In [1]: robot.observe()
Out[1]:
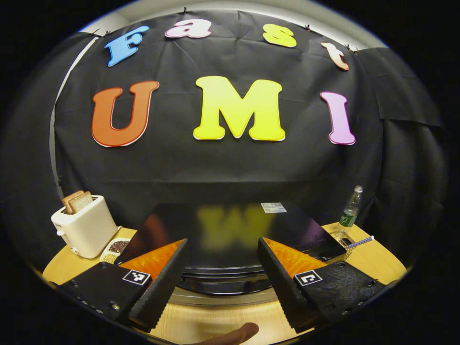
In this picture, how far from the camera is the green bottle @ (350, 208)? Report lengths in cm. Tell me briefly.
Depth: 35.8 centimetres.

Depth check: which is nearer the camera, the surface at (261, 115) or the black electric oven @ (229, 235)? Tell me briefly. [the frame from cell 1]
The black electric oven @ (229, 235) is closer to the camera.

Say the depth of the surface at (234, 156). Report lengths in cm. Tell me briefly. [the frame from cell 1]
The camera is 51.9 centimetres from the surface at (234, 156).

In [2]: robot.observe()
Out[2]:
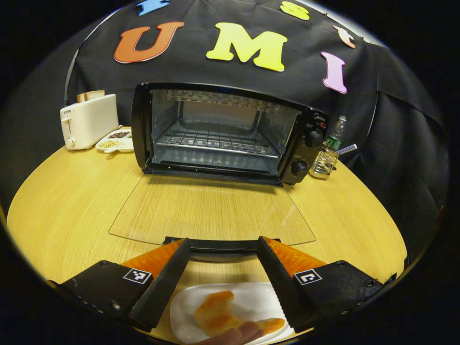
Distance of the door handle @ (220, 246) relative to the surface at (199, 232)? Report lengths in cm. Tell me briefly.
Close to 4.7 centimetres.

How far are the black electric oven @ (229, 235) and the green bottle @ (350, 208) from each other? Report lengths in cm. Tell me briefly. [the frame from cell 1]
About 41.3 centimetres.

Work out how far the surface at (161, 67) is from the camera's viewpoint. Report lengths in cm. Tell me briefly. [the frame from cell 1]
Looks like 42.3 centimetres.

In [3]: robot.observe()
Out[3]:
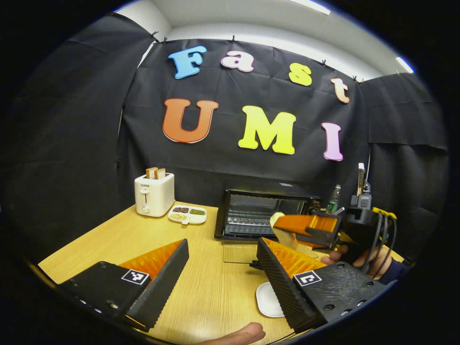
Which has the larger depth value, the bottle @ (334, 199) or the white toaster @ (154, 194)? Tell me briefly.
The bottle, by depth.

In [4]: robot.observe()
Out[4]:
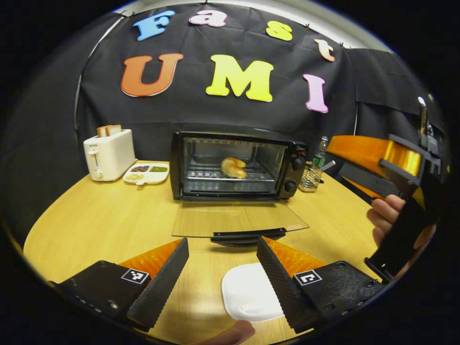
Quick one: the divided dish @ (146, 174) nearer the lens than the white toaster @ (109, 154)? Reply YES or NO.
NO

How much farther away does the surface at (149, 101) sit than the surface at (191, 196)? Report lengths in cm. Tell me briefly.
Roughly 20.2 centimetres.

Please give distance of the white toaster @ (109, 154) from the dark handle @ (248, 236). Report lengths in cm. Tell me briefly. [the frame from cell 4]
approx 44.9 centimetres

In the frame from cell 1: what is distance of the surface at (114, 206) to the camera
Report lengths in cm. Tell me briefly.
I'd say 46.0 centimetres.

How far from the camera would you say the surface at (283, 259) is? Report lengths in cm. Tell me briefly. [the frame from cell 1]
The camera is 9.3 centimetres from the surface at (283, 259).

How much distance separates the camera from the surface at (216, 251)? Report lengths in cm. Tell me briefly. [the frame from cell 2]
Estimated at 14.6 centimetres.

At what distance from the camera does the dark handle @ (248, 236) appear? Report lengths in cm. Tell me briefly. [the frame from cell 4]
22.0 centimetres or so.

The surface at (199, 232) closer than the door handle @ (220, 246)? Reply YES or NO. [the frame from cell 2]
NO

